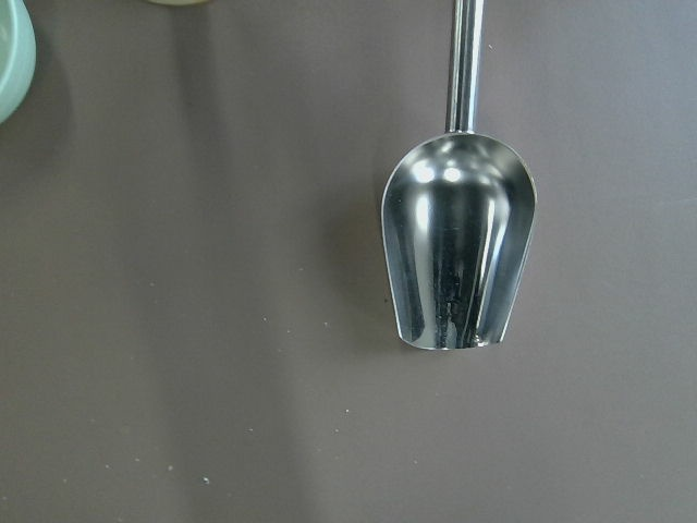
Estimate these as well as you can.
<question>From the camera, how far is the surface at [24, 293]? A rough figure will do. Answer in a sentence.</question>
<answer>From the look of it, the surface at [24, 293] is 36 centimetres from the camera.</answer>
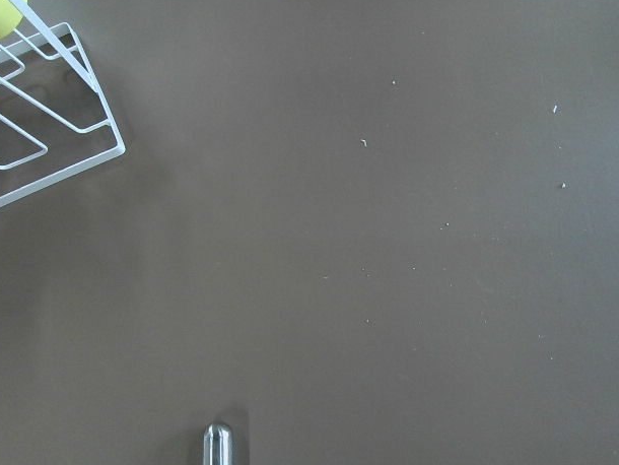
<question>From the camera, how far is the surface at [562, 22]? A rough figure will do. Answer in a sentence.</question>
<answer>From the look of it, the surface at [562, 22] is 44 centimetres from the camera.</answer>
